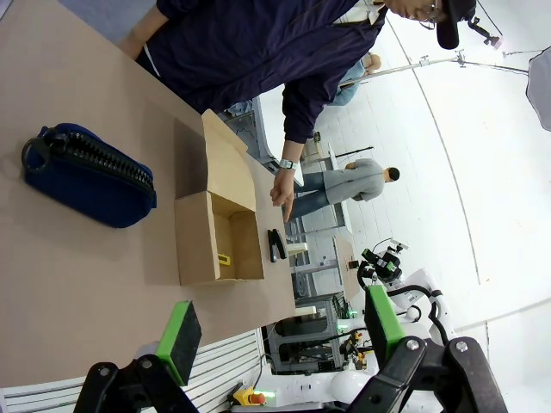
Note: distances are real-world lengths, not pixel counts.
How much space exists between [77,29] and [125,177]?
32.4 cm

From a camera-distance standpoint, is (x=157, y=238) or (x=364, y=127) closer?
(x=157, y=238)

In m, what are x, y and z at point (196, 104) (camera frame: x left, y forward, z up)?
(0.223, 0.825, 0.299)

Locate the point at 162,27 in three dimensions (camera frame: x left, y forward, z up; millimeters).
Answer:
(278, 636, 449)

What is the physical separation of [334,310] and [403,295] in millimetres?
1566

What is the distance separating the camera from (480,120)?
3.835m

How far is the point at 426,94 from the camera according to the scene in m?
4.279

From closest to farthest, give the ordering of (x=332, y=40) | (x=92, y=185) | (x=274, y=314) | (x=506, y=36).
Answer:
1. (x=92, y=185)
2. (x=332, y=40)
3. (x=274, y=314)
4. (x=506, y=36)

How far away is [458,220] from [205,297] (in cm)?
404.0

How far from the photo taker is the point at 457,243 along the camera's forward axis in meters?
3.685

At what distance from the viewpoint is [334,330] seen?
242.0 centimetres

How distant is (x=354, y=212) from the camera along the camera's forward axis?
14.316 feet

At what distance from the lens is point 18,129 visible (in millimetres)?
308

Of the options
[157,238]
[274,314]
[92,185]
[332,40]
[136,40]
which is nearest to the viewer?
[92,185]

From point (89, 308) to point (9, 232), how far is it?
0.161 meters

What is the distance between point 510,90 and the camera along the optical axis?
12.056 ft

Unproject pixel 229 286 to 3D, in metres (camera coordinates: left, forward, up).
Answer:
(0.120, 0.780, -0.195)

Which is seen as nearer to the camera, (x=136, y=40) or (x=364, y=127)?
(x=136, y=40)

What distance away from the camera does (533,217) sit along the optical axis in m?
3.249

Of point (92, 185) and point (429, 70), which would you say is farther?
point (429, 70)

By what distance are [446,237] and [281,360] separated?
269.0 centimetres

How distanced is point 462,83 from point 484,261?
2.755 metres

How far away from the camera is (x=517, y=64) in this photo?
3.379 meters
